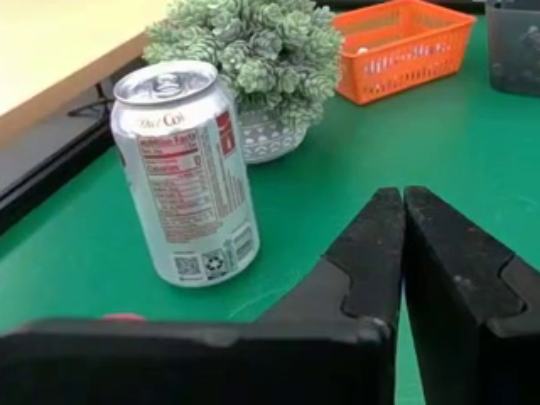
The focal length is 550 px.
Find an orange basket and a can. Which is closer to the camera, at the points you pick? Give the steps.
Orange basket: pixel (387, 53), depth ≈ 50.2 cm
Can: pixel (172, 110), depth ≈ 27.1 cm
Depths: 27.1 < 50.2
Closer to the camera: can
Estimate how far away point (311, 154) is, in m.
0.448
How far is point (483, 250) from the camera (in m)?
0.077
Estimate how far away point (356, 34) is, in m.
0.598
